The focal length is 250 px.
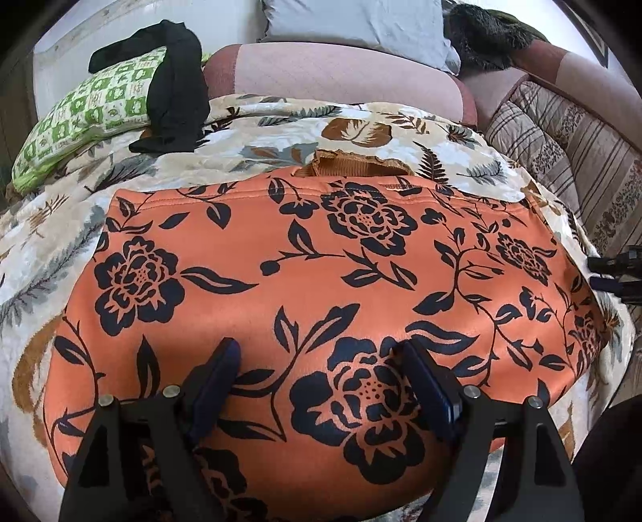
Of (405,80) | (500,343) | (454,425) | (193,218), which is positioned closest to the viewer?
(454,425)

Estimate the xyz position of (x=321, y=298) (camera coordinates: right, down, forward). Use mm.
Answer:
(1, 12, 127)

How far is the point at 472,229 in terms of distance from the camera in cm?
19.7

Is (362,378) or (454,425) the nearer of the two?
(454,425)

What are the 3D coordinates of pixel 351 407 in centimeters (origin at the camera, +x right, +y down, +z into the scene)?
(1.4, 5.8, 9.7)

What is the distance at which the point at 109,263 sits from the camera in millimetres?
126

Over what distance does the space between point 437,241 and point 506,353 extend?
0.100 meters

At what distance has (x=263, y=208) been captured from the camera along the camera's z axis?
0.555ft

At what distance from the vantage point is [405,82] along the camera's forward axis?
47.0cm

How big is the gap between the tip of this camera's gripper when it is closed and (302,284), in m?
0.031

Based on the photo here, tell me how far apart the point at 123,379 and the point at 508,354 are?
8.87 inches

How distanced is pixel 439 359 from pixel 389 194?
14.5cm

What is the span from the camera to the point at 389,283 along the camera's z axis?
0.139 m

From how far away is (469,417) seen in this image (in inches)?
2.26

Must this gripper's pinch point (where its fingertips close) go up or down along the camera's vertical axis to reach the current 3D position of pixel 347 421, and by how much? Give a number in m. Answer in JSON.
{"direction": "down", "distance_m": 0.028}

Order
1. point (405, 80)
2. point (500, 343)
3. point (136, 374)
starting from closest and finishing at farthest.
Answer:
point (136, 374) < point (500, 343) < point (405, 80)

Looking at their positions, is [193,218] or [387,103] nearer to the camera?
[193,218]

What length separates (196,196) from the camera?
171mm

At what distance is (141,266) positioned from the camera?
0.129 m

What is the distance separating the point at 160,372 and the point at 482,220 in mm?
291

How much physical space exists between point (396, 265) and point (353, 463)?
4.57 inches

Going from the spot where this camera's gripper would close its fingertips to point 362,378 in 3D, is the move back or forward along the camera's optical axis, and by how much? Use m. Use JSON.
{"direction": "back", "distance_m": 0.025}

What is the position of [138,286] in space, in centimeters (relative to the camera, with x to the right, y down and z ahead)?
(-11.0, 0.6, 12.0)

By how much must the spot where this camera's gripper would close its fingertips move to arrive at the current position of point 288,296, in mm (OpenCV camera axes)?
(-16, -24, -4)

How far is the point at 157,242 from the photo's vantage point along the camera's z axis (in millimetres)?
141

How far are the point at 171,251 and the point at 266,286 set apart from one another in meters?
0.071
